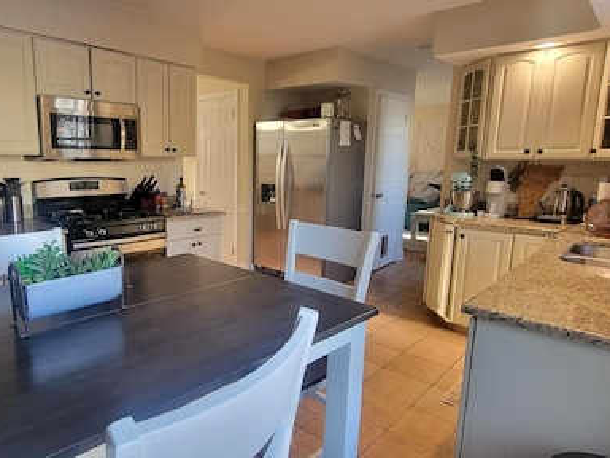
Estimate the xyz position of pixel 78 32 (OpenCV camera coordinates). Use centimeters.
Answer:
(-151, -131, 256)

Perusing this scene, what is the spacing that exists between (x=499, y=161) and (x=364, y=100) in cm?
147

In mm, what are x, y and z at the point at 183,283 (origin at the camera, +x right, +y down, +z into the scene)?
(-430, 193, 1415)

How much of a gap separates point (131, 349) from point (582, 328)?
3.77ft

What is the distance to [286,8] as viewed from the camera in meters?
2.97

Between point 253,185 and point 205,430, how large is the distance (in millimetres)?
4109

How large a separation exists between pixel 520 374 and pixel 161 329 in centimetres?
102

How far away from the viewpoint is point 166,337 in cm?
98

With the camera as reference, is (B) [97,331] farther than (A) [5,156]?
No

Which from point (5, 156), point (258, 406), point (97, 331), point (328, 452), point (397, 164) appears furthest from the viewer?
point (397, 164)

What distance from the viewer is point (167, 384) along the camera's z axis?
0.77 meters

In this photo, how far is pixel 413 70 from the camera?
512 cm

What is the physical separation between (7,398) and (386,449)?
66.5 inches

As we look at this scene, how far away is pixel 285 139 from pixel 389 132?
49.4 inches

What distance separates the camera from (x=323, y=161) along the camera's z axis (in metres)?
4.09

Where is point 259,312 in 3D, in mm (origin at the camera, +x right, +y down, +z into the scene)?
(-136, 239, 1195)

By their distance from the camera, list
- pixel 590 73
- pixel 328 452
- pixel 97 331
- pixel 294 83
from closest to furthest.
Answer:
pixel 97 331 < pixel 328 452 < pixel 590 73 < pixel 294 83

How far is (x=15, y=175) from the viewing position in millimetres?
2601

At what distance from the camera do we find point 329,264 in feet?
14.2

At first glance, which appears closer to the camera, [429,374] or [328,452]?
[328,452]

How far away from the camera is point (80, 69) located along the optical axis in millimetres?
2635

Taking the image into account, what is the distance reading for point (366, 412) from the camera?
2.20 meters

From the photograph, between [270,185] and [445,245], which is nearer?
[445,245]
